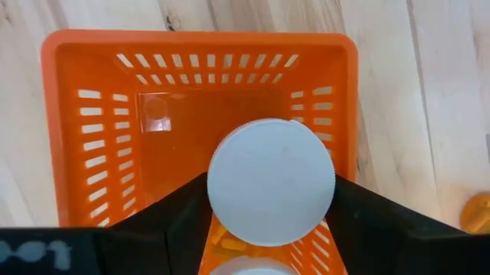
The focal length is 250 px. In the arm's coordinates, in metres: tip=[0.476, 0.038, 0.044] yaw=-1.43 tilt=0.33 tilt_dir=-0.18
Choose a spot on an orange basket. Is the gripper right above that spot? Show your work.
Orange basket: pixel (151, 92)
Spot straight below the gripper: (269, 183)
Error right in the picture: about -0.060 m
Error up in the picture: about 0.046 m
Picture right, in the arm's axes = (cos(yaw), sin(yaw)) = (cos(-1.43), sin(-1.43)) = (0.140, -0.990)
Picture up, in the arm's axes = (-sin(yaw), cos(yaw)) = (0.990, 0.140)
Move = error right * picture right + error up * picture up = -0.060 * (0.140, -0.990) + 0.046 * (0.990, 0.140) = (0.037, 0.066) m
Target = tip + move = (0.476, 0.038) + (0.037, 0.066) = (0.513, 0.104) m
Distance to move = sqrt(0.037^2 + 0.066^2) = 0.076 m
Lined up (within 0.02 m)? 0.076 >= 0.02, so no
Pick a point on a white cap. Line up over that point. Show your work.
White cap: pixel (271, 173)
Spot straight below the gripper: (269, 183)
Error right in the picture: about -0.007 m
Error up in the picture: about 0.011 m
Picture right, in the arm's axes = (cos(yaw), sin(yaw)) = (cos(-1.43), sin(-1.43)) = (0.140, -0.990)
Picture up, in the arm's axes = (-sin(yaw), cos(yaw)) = (0.990, 0.140)
Move = error right * picture right + error up * picture up = -0.007 * (0.140, -0.990) + 0.011 * (0.990, 0.140) = (0.010, 0.008) m
Target = tip + move = (0.476, 0.038) + (0.010, 0.008) = (0.486, 0.046) m
Distance to move = sqrt(0.010^2 + 0.008^2) = 0.013 m
Lined up already (within 0.02 m)? 0.013 < 0.02, so yes
